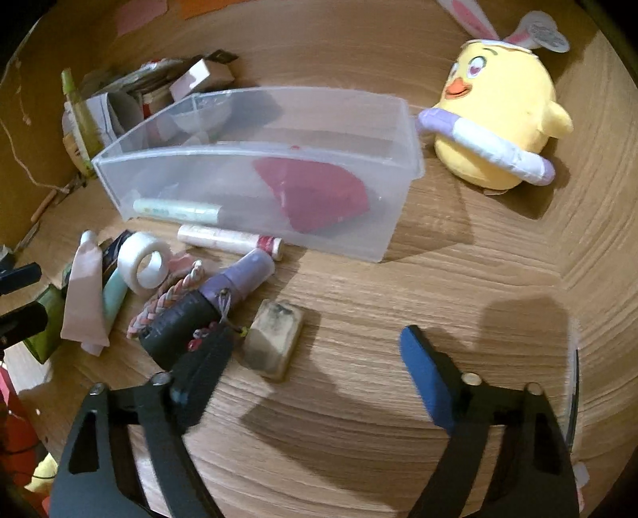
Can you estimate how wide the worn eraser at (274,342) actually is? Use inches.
1.1 in

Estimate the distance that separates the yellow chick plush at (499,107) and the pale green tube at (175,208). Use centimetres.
28.6 cm

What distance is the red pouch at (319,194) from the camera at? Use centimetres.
12.7 cm

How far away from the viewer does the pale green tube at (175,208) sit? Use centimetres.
17.2 cm

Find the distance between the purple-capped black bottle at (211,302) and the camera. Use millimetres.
120 mm

